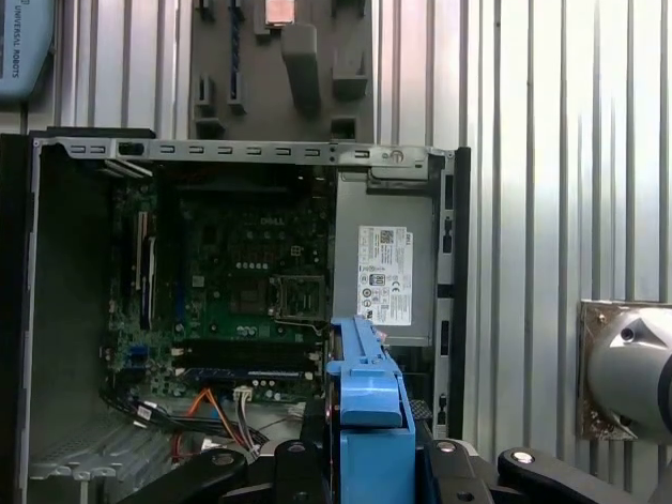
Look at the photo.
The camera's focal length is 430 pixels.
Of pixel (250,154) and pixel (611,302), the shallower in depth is pixel (250,154).
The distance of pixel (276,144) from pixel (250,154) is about 0.021 meters.
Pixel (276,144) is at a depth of 0.321 meters.
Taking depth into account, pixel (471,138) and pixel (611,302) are 0.249 meters apart.
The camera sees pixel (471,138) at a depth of 0.499 meters.
